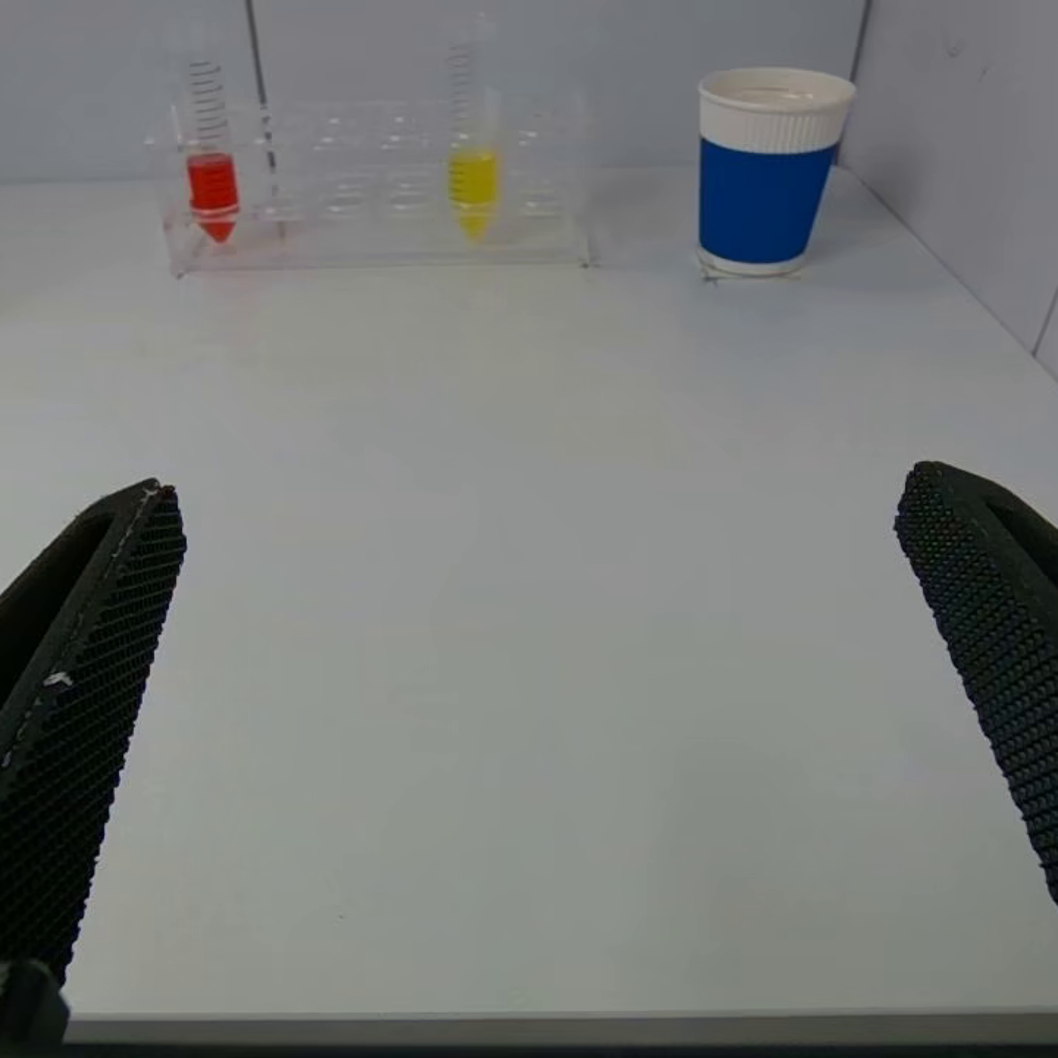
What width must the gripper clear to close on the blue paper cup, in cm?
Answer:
About 6.3 cm.
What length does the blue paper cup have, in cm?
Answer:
About 11.1 cm.
